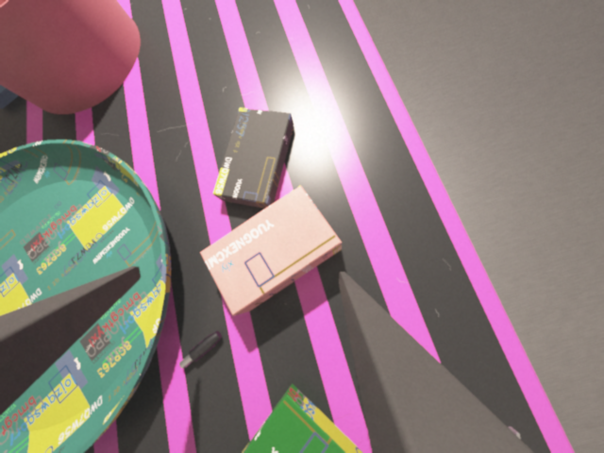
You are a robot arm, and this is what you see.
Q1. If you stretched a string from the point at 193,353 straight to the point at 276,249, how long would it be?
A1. 95 mm

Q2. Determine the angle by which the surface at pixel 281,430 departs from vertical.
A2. 90 degrees

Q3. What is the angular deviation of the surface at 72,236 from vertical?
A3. 90 degrees

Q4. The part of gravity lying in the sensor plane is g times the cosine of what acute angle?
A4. 74 degrees

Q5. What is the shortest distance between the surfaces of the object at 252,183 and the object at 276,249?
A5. 9 mm

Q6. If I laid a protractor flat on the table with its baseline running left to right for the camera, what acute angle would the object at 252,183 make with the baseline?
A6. 77 degrees

